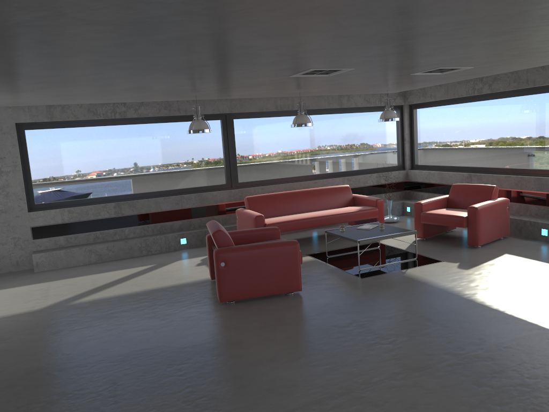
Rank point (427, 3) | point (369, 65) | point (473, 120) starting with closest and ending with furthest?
1. point (427, 3)
2. point (369, 65)
3. point (473, 120)

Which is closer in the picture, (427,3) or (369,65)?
(427,3)

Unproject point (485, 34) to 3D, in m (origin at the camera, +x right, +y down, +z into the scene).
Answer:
(1.72, -1.40, 3.87)

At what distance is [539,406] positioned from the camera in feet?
10.6

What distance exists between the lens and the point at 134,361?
4328 millimetres

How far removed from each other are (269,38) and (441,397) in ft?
9.43

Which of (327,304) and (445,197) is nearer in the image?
(327,304)

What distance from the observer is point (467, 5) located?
9.48 feet

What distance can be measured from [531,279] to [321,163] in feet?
17.4

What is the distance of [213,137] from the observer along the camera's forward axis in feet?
30.5

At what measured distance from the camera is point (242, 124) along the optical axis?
951 centimetres

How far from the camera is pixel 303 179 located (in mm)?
10092

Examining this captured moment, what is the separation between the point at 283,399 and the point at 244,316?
1.77m

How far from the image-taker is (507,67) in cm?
643

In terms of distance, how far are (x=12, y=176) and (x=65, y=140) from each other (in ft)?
3.38

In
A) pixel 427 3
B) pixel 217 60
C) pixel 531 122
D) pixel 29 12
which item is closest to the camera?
pixel 29 12

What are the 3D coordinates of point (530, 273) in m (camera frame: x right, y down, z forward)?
(3.25, 0.85, 6.04)

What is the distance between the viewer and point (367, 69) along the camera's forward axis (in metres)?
5.58

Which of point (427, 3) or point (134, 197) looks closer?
point (427, 3)

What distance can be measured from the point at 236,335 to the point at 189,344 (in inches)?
18.5

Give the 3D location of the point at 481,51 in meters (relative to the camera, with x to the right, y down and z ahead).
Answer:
(2.08, -1.56, 4.78)

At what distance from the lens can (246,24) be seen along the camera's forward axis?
118 inches

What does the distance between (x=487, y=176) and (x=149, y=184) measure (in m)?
6.34
